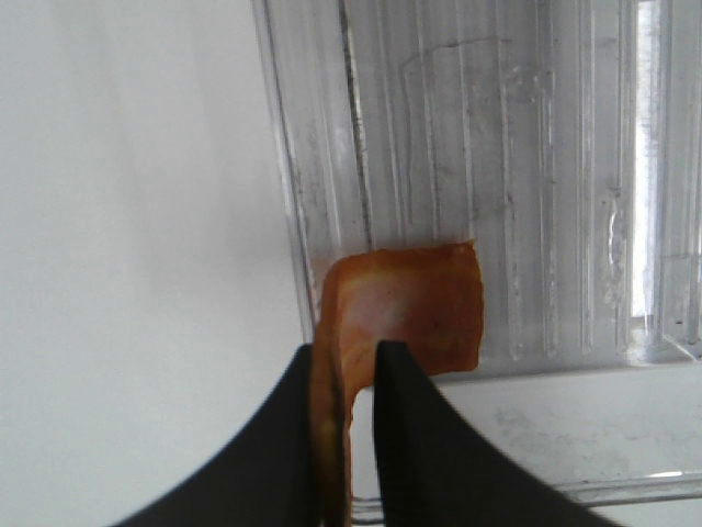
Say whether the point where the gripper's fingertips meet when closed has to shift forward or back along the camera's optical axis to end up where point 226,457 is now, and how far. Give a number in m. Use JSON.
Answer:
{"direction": "back", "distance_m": 0.045}

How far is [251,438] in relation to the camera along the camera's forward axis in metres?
0.080

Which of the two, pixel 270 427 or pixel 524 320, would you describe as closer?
pixel 270 427

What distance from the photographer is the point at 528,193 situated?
0.163m

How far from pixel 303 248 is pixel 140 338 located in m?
0.061

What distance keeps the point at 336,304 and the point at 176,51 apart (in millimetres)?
85

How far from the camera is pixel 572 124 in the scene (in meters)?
0.158

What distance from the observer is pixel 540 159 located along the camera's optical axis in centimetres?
16.1

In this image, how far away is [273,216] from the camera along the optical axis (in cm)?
16.6

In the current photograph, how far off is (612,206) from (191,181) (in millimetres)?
127

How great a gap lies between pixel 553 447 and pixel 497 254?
2.82 inches

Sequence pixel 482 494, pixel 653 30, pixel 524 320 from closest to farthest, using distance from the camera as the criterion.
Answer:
pixel 482 494 < pixel 653 30 < pixel 524 320

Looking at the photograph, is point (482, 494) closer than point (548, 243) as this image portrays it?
Yes

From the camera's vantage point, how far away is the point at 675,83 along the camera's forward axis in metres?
0.155

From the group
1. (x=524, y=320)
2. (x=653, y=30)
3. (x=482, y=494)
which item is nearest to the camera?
(x=482, y=494)

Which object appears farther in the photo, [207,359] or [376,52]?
[207,359]

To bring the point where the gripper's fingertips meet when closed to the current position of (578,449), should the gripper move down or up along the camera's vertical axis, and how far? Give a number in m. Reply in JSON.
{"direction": "down", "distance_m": 0.039}

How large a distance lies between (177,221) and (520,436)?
0.133 m

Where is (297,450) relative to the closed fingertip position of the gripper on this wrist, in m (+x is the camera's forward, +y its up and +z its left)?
(-0.044, 0.002, 0.007)

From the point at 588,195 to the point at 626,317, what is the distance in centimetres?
4.2

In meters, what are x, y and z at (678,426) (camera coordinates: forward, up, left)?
(0.182, -0.062, -0.110)

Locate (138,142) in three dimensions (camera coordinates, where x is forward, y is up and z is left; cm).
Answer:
(16.0, 2.9, 6.2)

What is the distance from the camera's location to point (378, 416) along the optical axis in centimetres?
10.9

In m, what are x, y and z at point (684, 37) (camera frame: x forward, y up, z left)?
(0.151, 0.056, -0.093)

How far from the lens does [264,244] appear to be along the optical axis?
168 mm

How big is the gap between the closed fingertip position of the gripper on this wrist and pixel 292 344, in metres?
0.058

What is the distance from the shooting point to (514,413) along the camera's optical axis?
181mm
